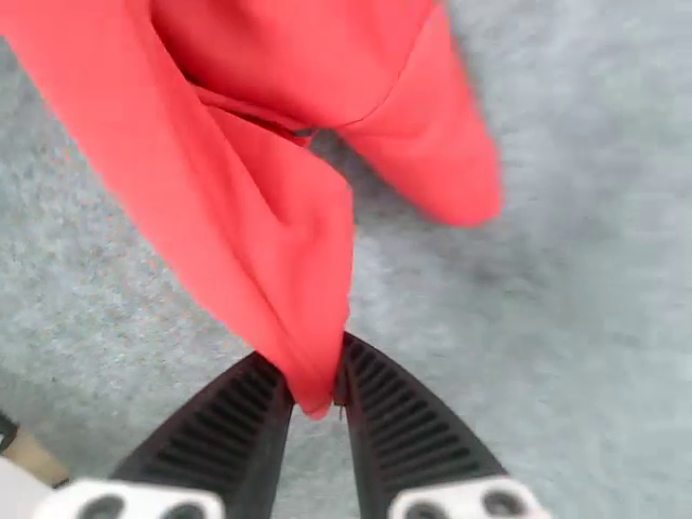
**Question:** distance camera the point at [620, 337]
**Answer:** 0.282 m

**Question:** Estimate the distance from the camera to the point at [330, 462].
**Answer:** 0.284 m

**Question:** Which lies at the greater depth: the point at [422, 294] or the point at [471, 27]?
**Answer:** The point at [422, 294]

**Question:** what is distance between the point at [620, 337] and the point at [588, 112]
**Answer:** 0.131 m

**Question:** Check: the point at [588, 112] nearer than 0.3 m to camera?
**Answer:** Yep

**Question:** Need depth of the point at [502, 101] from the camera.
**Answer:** 0.228 m

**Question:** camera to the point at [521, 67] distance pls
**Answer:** 0.223 m

